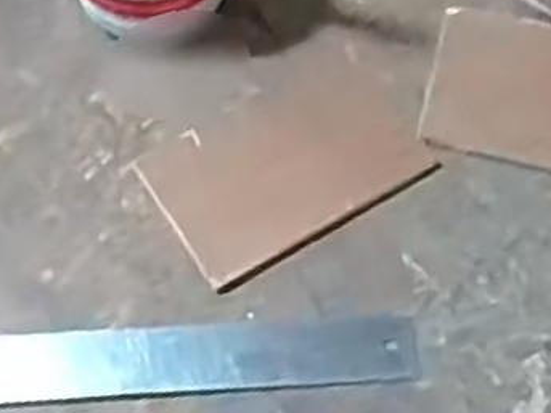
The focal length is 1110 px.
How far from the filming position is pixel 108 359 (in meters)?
0.599

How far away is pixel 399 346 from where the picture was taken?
60.9cm

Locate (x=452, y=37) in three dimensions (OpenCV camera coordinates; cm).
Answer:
(10.7, -10.3, 68.3)

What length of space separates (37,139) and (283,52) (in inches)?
6.28

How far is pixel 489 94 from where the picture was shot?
2.194 ft

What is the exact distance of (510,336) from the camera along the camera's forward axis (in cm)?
61.4

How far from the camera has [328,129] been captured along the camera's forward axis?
656 mm

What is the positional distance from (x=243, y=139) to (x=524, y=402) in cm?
21.1

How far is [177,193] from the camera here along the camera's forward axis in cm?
63.6

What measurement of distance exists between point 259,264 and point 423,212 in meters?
0.098

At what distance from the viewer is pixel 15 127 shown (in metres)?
0.659

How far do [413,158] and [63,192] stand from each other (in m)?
0.204

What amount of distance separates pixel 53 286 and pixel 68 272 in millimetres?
11

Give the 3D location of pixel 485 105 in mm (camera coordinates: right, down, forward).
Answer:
(124, -60, 666)

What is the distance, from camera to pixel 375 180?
2.105 ft

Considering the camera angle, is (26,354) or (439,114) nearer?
(26,354)

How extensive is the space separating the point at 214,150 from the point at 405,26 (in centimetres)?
14.6

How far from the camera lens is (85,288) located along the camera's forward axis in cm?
61.6

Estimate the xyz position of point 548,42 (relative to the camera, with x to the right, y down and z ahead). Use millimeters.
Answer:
(165, -100, 683)
